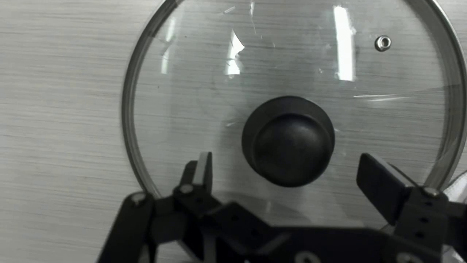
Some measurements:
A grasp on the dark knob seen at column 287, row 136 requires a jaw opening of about 5.7 centimetres.
